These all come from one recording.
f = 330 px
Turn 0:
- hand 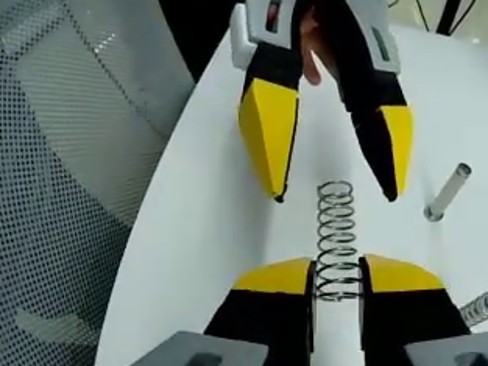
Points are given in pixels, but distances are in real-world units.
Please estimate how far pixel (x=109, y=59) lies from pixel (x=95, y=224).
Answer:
13.3 centimeters
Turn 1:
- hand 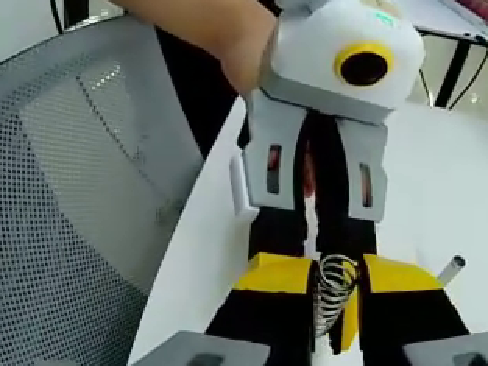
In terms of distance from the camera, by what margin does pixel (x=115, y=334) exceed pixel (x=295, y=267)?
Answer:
13.2 centimeters
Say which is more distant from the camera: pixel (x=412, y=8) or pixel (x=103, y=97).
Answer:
Pixel (x=412, y=8)
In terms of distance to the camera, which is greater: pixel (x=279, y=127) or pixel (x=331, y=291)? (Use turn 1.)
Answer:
Pixel (x=279, y=127)
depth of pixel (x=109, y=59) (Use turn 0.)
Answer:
25.1 centimeters
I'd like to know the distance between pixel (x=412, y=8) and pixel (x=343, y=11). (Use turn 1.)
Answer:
52.3 centimeters
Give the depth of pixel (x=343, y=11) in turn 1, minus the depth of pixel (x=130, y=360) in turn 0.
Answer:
-5.2 centimeters
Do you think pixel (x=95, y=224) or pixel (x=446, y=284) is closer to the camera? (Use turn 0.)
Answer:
Pixel (x=446, y=284)
